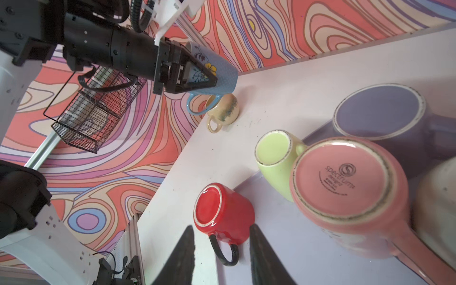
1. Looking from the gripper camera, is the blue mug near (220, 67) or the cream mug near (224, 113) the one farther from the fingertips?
cream mug
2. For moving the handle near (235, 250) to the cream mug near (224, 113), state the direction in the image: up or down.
up
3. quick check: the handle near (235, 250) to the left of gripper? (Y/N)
N.
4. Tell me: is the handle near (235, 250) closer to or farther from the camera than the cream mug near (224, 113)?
closer
